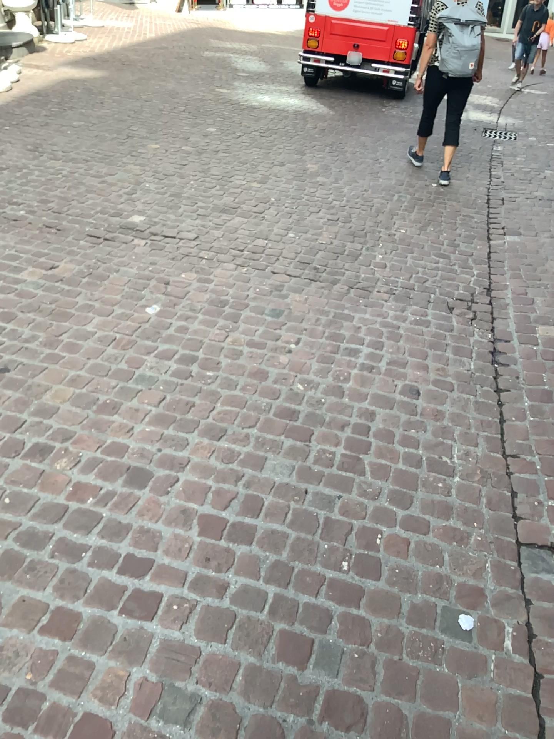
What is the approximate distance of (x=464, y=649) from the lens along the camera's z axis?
161cm

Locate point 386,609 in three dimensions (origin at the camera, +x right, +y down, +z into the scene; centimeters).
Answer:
(30, 68, 169)

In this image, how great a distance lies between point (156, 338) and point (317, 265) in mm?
1204

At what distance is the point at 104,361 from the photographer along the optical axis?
2.59m

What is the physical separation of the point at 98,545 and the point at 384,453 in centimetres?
103

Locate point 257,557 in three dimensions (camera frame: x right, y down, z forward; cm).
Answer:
(-6, 57, 181)

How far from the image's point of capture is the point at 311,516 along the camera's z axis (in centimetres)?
196

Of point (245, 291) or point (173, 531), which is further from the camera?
point (245, 291)

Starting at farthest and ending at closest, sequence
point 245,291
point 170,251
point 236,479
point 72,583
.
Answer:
point 170,251 > point 245,291 > point 236,479 > point 72,583

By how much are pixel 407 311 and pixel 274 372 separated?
94cm

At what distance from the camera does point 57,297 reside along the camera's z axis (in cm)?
302

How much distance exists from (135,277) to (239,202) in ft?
4.64

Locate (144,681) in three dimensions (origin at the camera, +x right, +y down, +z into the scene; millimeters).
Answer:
(-315, 764, 1478)

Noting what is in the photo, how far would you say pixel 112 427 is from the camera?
2.24 m

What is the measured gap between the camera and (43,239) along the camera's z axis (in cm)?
357

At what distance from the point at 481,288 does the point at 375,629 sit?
2.35 m

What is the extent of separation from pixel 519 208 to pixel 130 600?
13.9ft

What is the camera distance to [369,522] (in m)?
1.96

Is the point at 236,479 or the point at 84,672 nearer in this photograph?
the point at 84,672

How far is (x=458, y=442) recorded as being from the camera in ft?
7.66

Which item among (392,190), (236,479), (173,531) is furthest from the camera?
(392,190)

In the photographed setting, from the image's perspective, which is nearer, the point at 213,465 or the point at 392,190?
the point at 213,465

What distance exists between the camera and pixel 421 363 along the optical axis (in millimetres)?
2777
